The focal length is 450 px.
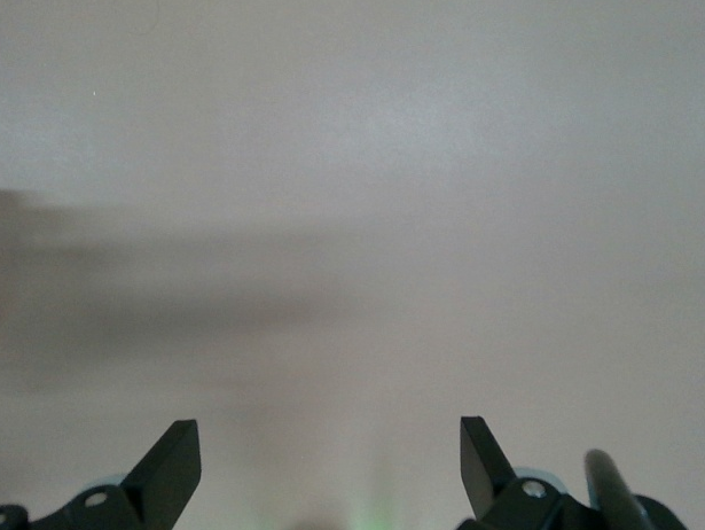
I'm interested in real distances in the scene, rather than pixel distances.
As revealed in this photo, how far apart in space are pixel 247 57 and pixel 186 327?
368mm

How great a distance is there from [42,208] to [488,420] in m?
0.69

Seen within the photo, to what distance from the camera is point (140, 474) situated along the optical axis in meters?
0.12

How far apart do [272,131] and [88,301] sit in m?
0.35

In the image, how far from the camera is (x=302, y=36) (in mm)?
548

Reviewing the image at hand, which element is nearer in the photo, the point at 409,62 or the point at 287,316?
the point at 409,62

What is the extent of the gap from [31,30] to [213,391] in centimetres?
51.8

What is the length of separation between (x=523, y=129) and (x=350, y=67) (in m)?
0.24

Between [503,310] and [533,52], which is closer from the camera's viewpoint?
[533,52]

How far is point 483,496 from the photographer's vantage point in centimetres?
12.5

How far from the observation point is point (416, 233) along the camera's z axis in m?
0.60

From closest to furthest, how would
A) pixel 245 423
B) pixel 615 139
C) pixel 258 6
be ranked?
pixel 258 6 < pixel 615 139 < pixel 245 423

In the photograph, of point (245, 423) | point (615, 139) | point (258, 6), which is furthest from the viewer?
point (245, 423)

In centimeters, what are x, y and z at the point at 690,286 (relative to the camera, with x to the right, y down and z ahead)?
(48.4, 3.0, 62.0)

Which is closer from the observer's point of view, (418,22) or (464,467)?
(464,467)

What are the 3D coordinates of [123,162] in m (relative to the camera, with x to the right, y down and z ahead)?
(-0.298, -0.134, 0.578)

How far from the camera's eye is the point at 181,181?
584 millimetres

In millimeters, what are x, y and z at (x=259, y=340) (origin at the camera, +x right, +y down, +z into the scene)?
(-131, 106, 630)

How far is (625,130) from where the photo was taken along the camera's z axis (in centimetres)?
57.5

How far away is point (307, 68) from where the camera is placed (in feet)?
1.82

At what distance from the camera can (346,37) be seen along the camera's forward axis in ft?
1.80

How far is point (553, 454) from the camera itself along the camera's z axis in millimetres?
674

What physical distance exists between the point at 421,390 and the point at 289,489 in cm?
25.6
